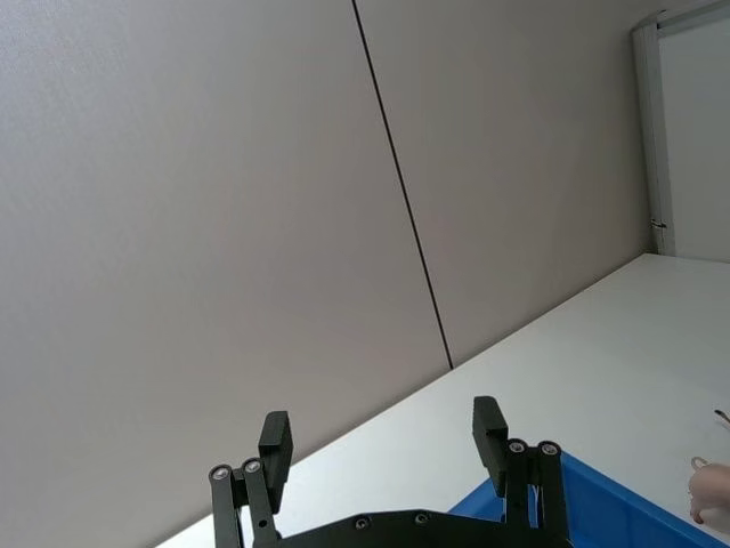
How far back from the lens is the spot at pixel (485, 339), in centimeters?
Approximately 63.1 cm.
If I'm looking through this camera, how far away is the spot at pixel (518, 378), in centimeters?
54.2 cm.
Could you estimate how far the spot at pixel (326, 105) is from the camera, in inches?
That's 19.2 in.
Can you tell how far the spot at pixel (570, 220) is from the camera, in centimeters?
It's 67.5 cm away.
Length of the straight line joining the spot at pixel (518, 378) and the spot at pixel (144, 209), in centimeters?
Roughly 45.2 cm.
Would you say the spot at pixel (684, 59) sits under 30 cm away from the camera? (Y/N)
N
